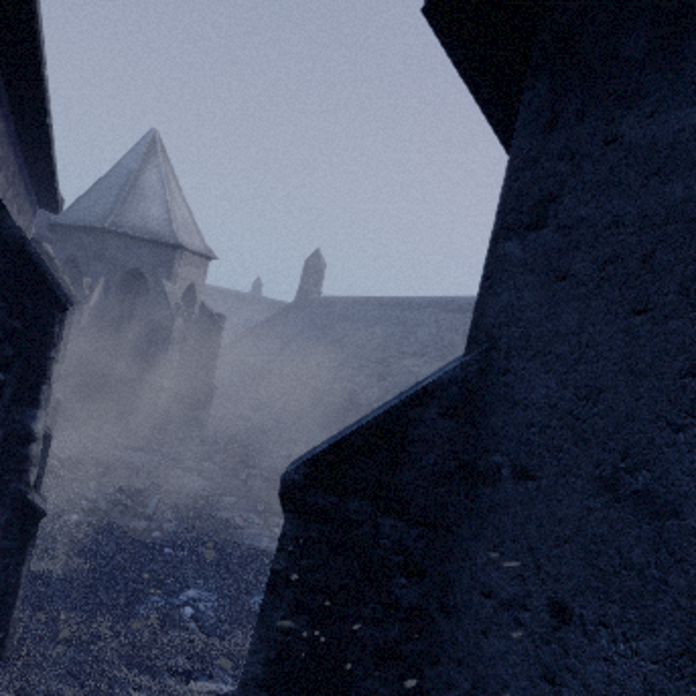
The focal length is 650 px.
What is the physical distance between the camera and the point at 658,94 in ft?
11.2

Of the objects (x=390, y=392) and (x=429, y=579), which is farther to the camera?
(x=390, y=392)

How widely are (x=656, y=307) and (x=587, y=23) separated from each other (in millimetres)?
1852

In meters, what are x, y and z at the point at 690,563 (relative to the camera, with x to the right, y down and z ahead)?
(1.32, 0.85, 2.74)

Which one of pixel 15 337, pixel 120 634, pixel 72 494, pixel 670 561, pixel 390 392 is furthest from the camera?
pixel 390 392

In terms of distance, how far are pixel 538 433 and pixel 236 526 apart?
13017 millimetres

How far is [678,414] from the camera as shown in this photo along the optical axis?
2.93 m

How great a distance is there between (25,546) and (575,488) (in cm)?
662

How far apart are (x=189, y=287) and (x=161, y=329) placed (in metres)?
2.73

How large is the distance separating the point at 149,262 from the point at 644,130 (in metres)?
22.4

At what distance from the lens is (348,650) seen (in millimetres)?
4055

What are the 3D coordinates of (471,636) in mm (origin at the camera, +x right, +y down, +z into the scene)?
(673, 1633, 3734)

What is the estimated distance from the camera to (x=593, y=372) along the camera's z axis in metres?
3.38

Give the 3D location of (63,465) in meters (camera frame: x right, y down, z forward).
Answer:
(-7.66, 3.17, 16.41)

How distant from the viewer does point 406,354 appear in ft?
106

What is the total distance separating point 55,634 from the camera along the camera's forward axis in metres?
8.15

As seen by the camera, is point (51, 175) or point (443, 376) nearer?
point (443, 376)

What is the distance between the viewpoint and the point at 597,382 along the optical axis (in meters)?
3.35

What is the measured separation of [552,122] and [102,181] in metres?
24.1

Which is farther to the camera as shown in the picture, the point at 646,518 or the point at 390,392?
the point at 390,392

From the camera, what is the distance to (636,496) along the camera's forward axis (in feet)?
9.90

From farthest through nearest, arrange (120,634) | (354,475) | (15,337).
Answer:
(120,634) → (15,337) → (354,475)

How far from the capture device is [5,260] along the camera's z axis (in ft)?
23.0
